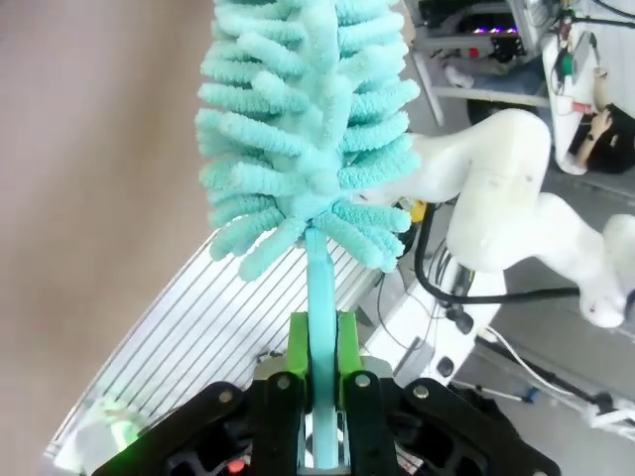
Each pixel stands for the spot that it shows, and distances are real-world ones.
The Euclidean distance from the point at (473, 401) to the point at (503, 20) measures 210 centimetres.
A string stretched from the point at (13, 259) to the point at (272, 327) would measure 55 centimetres.
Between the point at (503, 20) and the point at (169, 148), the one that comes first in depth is the point at (169, 148).
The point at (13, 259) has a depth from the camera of 31 centimetres.
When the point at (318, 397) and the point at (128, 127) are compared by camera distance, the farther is the point at (128, 127).
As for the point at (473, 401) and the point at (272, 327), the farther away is the point at (473, 401).
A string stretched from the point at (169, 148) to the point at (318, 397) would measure 37 centimetres.
